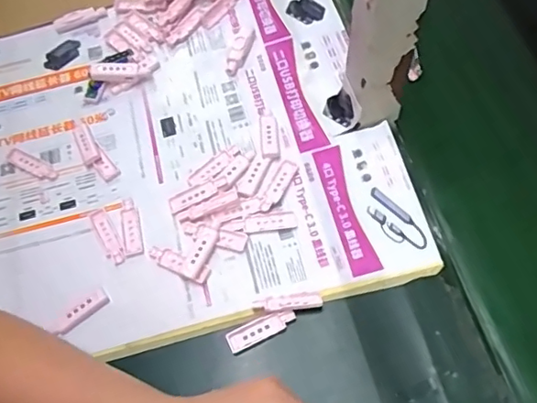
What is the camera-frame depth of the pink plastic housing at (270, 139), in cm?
50.7
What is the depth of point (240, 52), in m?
0.55
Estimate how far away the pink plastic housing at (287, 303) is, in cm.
43.4
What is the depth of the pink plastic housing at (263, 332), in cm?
43.3
